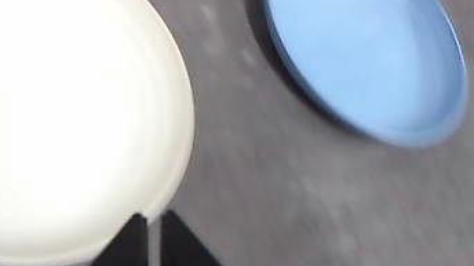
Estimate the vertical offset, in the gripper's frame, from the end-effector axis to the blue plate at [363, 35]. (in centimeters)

7.7 down

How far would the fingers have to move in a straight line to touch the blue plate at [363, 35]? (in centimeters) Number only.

44.3

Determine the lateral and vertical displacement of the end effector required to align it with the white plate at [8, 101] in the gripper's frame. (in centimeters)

8.5 to the left; 6.6 down

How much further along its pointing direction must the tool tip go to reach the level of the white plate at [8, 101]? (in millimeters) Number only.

228

